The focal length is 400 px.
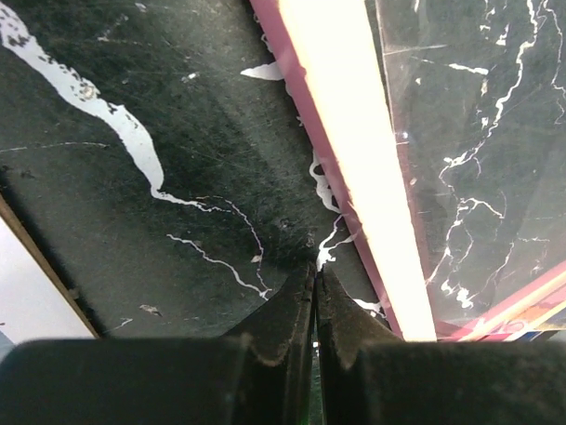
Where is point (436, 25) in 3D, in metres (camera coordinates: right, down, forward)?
(0.040, -0.049, 0.102)

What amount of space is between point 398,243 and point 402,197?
0.062 feet

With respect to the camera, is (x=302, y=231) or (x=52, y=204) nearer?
(x=52, y=204)

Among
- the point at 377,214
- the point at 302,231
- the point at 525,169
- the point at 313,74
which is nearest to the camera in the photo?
the point at 313,74

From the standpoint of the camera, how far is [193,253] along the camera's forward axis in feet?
0.40

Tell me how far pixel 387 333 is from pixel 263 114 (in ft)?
0.20

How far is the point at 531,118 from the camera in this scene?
143 mm

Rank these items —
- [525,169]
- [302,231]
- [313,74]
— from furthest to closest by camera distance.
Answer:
[525,169]
[302,231]
[313,74]

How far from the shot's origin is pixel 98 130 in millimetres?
89

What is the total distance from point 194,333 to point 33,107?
9.4cm

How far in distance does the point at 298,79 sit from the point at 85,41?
4.0 cm

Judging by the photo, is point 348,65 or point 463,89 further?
point 463,89

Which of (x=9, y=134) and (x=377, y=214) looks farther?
(x=377, y=214)

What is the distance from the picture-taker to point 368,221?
0.11 m

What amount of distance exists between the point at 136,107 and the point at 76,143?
0.01 meters

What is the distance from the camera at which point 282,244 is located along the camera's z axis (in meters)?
0.14

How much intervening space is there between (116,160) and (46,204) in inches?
0.73

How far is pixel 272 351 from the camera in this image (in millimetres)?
71

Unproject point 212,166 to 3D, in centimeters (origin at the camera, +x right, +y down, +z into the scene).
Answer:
(-1.8, -1.2, 10.6)

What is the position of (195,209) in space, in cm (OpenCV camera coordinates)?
(-2.4, -0.1, 11.3)

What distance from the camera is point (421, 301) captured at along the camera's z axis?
0.511 ft

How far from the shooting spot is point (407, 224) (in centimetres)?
11.9

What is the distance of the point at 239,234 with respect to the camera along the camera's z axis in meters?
0.12
